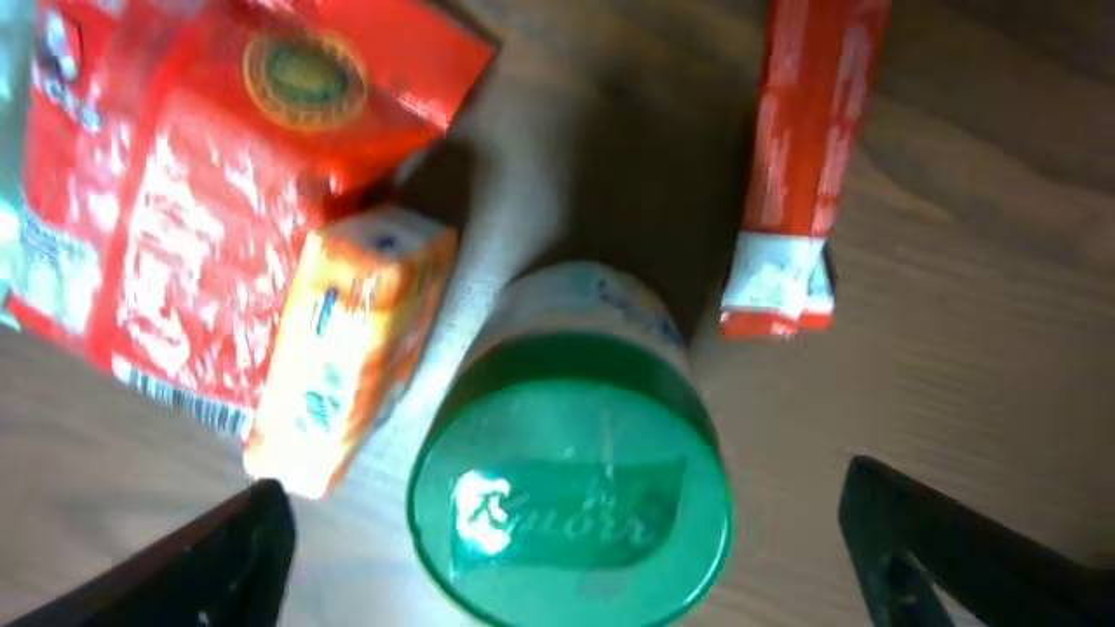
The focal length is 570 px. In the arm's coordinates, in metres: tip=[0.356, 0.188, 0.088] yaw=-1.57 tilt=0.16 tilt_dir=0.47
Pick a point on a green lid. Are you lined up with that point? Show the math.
Green lid: pixel (570, 512)
Spot straight below the gripper: (553, 499)
Gap right in the image ≈ 0.003 m
Gap up in the image ≈ -0.003 m
Image right, in the arm's axes = (cos(yaw), sin(yaw)) = (cos(-1.57), sin(-1.57)) = (0.001, -1.000)
Image up, in the arm's axes = (-sin(yaw), cos(yaw)) = (1.000, 0.001)
Move = gap right * image right + gap up * image up = 0.003 * (0.001, -1.000) + (-0.003) * (1.000, 0.001) = (-0.003, -0.003) m
Goal = tip + move = (0.356, 0.188) + (-0.003, -0.003) = (0.353, 0.185) m
Distance to move = sqrt((-0.003)^2 + (-0.003)^2) = 0.004 m
Lined up (within 0.02 m)? 0.004 < 0.02, so yes
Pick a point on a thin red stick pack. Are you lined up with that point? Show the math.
Thin red stick pack: pixel (802, 157)
Spot straight below the gripper: (553, 499)
Gap right in the image ≈ 0.062 m
Gap up in the image ≈ 0.057 m
Image right, in the arm's axes = (cos(yaw), sin(yaw)) = (cos(-1.57), sin(-1.57)) = (0.001, -1.000)
Image up, in the arm's axes = (-sin(yaw), cos(yaw)) = (1.000, 0.001)
Move = gap right * image right + gap up * image up = 0.062 * (0.001, -1.000) + 0.057 * (1.000, 0.001) = (0.057, -0.062) m
Goal = tip + move = (0.356, 0.188) + (0.057, -0.062) = (0.413, 0.126) m
Distance to move = sqrt(0.057^2 + (-0.062)^2) = 0.084 m
Lined up (within 0.02 m)? 0.084 >= 0.02, so no
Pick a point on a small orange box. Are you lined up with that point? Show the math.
Small orange box: pixel (349, 349)
Spot straight below the gripper: (553, 499)
Gap right in the image ≈ -0.053 m
Gap up in the image ≈ 0.011 m
Image right, in the arm's axes = (cos(yaw), sin(yaw)) = (cos(-1.57), sin(-1.57)) = (0.001, -1.000)
Image up, in the arm's axes = (-sin(yaw), cos(yaw)) = (1.000, 0.001)
Move = gap right * image right + gap up * image up = -0.053 * (0.001, -1.000) + 0.011 * (1.000, 0.001) = (0.011, 0.053) m
Goal = tip + move = (0.356, 0.188) + (0.011, 0.053) = (0.367, 0.241) m
Distance to move = sqrt(0.011^2 + 0.053^2) = 0.054 m
Lined up (within 0.02 m)? 0.054 >= 0.02, so no
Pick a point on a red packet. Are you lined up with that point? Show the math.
Red packet: pixel (208, 192)
Spot straight below the gripper: (553, 499)
Gap right in the image ≈ -0.094 m
Gap up in the image ≈ 0.048 m
Image right, in the arm's axes = (cos(yaw), sin(yaw)) = (cos(-1.57), sin(-1.57)) = (0.001, -1.000)
Image up, in the arm's axes = (-sin(yaw), cos(yaw)) = (1.000, 0.001)
Move = gap right * image right + gap up * image up = -0.094 * (0.001, -1.000) + 0.048 * (1.000, 0.001) = (0.048, 0.094) m
Goal = tip + move = (0.356, 0.188) + (0.048, 0.094) = (0.404, 0.282) m
Distance to move = sqrt(0.048^2 + 0.094^2) = 0.106 m
Lined up (within 0.02 m)? 0.106 >= 0.02, so no
